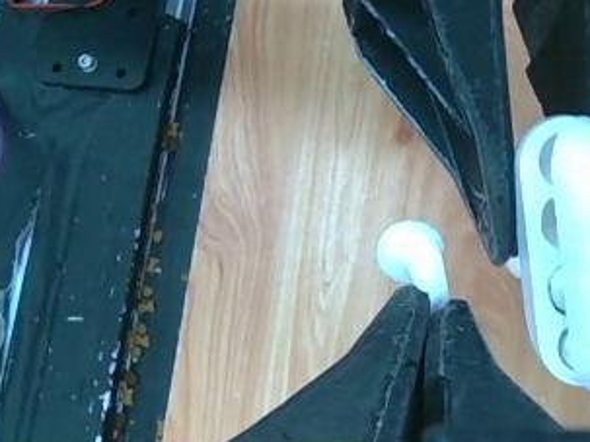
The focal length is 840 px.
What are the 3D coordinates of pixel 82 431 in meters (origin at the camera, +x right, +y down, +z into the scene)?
(-0.116, 0.118, 0.503)

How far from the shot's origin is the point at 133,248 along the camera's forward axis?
0.519m

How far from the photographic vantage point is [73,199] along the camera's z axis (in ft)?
1.743

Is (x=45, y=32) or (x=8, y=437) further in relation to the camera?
(x=45, y=32)

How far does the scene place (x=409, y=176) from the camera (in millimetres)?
492

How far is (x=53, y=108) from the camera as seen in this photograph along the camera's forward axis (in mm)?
544

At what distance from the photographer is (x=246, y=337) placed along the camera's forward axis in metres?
0.493

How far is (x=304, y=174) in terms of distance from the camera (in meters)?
0.507

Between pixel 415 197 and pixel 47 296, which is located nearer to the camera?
pixel 415 197

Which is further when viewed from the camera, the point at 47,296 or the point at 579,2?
the point at 47,296

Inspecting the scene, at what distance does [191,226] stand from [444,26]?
35.0 cm

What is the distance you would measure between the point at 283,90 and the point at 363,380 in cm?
42.9

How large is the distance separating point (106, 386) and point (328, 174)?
174mm

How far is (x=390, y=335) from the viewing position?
12.2 centimetres

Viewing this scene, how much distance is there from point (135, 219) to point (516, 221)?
34.7 cm

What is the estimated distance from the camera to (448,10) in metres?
0.183

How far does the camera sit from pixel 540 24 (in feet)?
0.741

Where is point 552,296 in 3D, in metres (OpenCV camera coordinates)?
(0.061, 0.018, 0.193)

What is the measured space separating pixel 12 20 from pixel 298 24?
0.589 feet

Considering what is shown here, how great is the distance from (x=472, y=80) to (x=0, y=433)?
40.6 cm

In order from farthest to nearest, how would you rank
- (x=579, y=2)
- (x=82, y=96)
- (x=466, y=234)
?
(x=82, y=96)
(x=466, y=234)
(x=579, y=2)

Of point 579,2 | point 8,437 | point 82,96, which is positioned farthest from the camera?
point 82,96

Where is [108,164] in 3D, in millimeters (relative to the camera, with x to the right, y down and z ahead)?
(-108, -34, 532)
